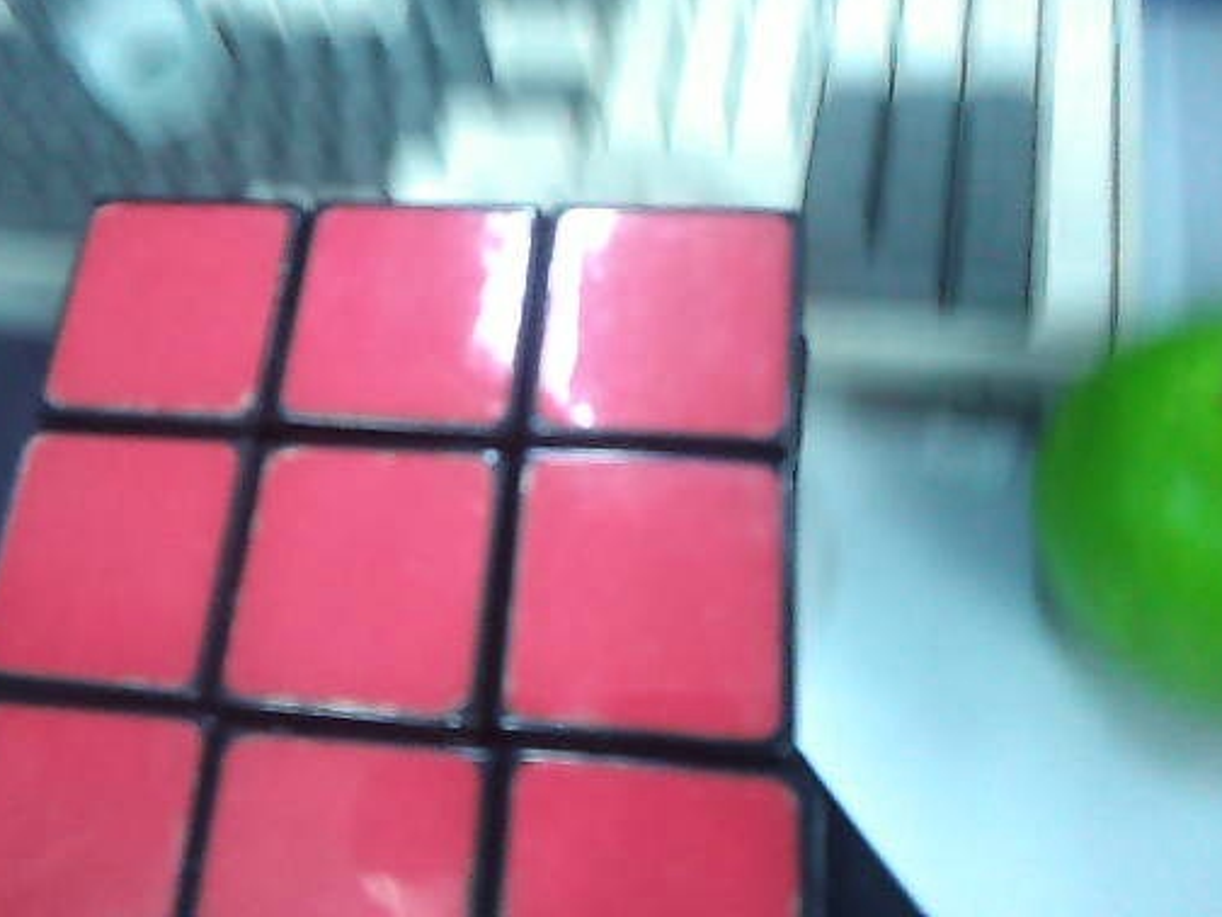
What does the cube at (648, 627) measure across?
around 1.7 centimeters
Work out how far the cube at (648, 627) is from the camera's viewpoint.
around 6.8 centimeters
